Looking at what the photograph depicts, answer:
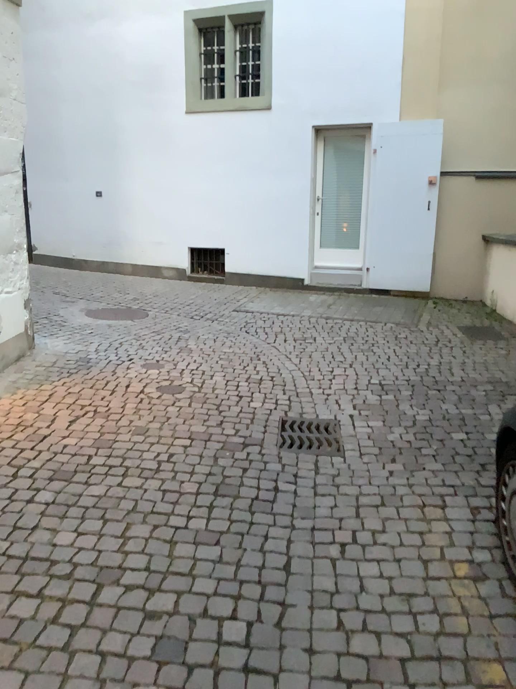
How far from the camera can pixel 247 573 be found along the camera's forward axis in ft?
7.15

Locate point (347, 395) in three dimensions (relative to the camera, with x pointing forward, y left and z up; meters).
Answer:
(4.20, -0.66, -0.43)

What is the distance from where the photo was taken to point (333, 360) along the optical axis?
16.3 feet

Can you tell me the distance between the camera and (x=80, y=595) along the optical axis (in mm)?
2000

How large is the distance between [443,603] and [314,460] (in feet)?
4.10

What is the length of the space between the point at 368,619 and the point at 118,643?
83 cm

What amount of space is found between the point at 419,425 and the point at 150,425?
67.0 inches

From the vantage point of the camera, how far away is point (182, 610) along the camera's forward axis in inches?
77.2

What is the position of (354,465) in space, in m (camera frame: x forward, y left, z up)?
(3.12, -0.53, -0.70)

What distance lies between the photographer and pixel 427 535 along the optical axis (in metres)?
2.41

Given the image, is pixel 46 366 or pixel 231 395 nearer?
pixel 231 395

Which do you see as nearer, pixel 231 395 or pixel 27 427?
pixel 27 427

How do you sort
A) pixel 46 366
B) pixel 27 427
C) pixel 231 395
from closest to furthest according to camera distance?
pixel 27 427, pixel 231 395, pixel 46 366

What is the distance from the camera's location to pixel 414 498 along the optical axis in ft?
8.98

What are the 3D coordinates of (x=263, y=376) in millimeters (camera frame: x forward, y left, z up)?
(4551, -51, -317)

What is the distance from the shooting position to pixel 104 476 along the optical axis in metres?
2.87

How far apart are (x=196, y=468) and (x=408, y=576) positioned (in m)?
1.26

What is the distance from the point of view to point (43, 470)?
9.50ft

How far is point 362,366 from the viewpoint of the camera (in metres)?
4.82

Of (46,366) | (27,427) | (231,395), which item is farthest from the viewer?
(46,366)

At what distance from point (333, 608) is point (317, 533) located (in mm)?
479

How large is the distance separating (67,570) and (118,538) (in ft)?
0.87
